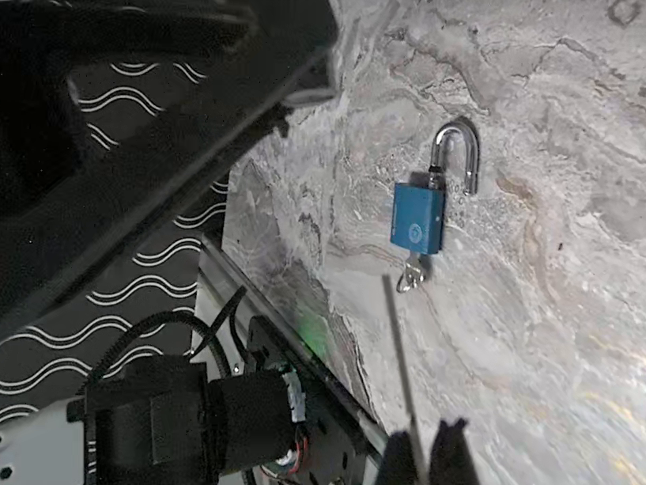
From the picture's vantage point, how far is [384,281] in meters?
0.352

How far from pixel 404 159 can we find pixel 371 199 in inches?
1.74

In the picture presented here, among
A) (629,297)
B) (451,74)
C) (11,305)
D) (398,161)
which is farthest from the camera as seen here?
(398,161)

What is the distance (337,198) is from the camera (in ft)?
1.336

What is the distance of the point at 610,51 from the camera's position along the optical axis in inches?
7.69

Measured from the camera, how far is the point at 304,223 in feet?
1.507

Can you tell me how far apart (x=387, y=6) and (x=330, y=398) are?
0.263 meters

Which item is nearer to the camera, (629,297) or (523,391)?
(629,297)

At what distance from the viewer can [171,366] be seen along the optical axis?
0.406 metres

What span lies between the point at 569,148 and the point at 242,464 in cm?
31.6

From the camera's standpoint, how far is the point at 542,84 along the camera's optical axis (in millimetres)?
229

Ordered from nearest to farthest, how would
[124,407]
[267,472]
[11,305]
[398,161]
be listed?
[11,305]
[398,161]
[124,407]
[267,472]

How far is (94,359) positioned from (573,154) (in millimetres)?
617

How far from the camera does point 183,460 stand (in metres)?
0.382

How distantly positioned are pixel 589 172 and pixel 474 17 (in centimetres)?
11.0

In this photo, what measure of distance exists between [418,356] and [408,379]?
1.5 centimetres

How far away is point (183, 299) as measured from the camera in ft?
2.363

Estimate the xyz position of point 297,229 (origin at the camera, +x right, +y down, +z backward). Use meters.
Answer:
(-0.018, -0.013, -0.471)

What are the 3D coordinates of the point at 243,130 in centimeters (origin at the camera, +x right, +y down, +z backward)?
(-1.5, -2.1, -10.9)

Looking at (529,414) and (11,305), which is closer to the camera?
(11,305)

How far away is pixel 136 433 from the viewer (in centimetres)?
37.5

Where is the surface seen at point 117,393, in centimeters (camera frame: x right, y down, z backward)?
(-12.3, 8.4, -38.1)

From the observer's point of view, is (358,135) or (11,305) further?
(358,135)
